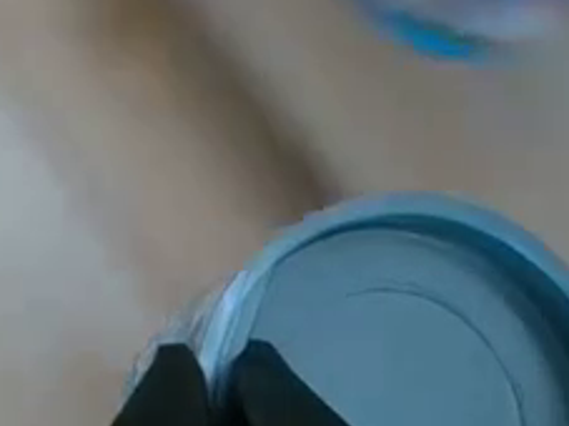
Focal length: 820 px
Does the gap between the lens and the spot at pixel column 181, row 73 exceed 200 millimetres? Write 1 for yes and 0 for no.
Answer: 1
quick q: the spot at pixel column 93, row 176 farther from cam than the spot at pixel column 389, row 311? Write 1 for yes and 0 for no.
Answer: 1
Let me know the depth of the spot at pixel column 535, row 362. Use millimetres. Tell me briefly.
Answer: I'd estimate 129 millimetres.
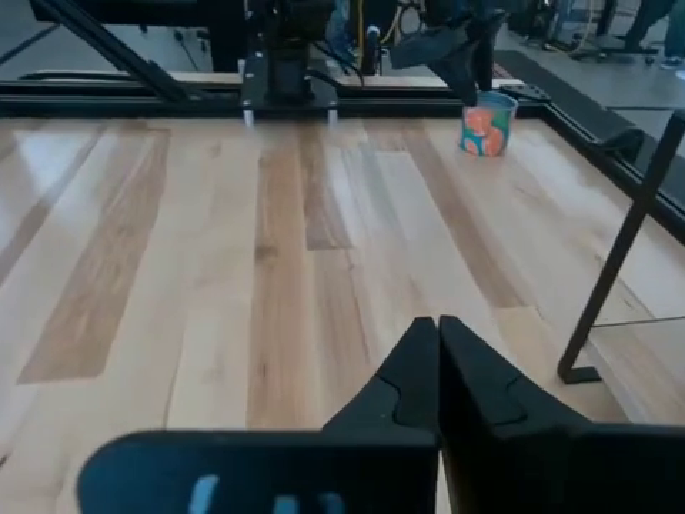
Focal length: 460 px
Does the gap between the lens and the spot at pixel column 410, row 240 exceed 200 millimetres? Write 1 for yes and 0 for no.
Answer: 1
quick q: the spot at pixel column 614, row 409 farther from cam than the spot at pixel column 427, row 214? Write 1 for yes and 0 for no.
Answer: 0
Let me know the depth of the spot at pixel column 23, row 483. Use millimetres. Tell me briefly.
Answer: I'd estimate 239 millimetres.
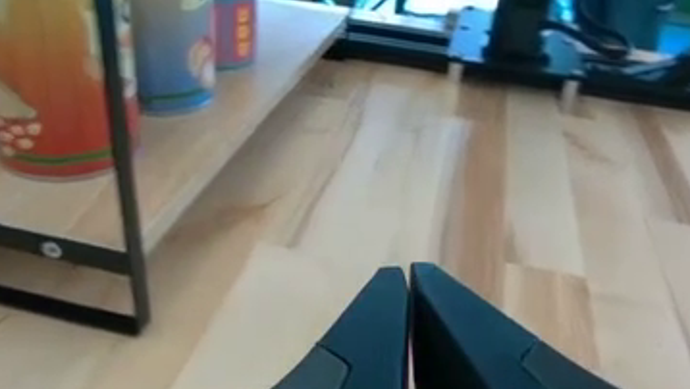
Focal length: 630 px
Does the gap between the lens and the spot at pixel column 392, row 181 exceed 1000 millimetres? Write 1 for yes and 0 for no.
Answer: 0
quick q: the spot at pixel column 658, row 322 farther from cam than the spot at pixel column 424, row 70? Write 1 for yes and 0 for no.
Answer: 0
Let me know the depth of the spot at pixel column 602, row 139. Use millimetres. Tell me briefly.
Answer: I'd estimate 497 millimetres.
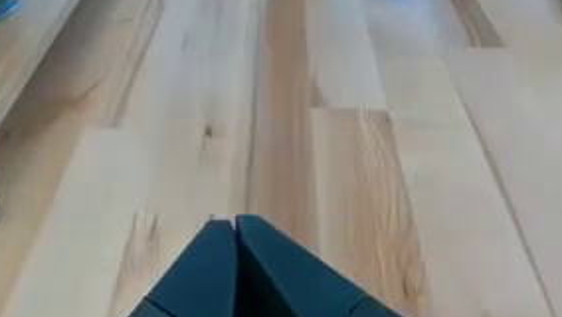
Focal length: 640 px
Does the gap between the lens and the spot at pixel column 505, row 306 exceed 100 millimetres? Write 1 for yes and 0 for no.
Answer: 1
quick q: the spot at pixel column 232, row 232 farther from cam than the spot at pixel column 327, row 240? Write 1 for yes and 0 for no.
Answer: 0
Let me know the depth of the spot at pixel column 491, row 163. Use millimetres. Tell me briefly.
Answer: I'd estimate 353 millimetres.
